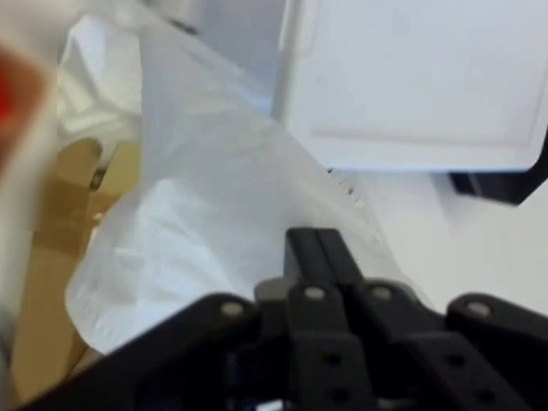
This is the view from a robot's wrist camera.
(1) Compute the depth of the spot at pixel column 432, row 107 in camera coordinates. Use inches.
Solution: Looks like 19.1 in.
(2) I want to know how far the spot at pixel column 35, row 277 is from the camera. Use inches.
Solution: Roughly 16.8 in.
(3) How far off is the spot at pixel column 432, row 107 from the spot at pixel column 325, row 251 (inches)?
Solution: They're about 14.2 in apart.
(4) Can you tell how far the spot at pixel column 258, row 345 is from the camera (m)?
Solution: Around 0.121 m.
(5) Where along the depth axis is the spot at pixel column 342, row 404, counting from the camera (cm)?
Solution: Looks like 8.8 cm.
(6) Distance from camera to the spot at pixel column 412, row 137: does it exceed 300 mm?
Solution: Yes.
